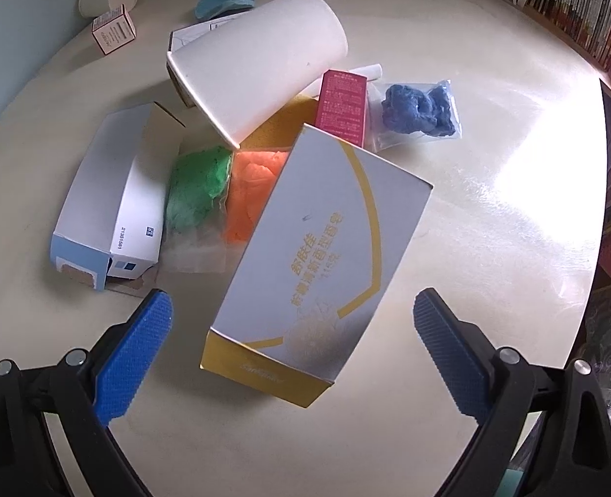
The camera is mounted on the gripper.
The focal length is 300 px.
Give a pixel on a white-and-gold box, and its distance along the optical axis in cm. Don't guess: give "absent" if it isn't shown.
(317,270), 12.1 cm
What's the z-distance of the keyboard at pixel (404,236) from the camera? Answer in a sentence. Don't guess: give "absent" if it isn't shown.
absent
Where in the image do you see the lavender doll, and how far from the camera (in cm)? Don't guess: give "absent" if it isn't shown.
absent
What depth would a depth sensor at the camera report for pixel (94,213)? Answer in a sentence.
From the viewpoint of this photo, pixel (94,213) is 15.1 cm away.
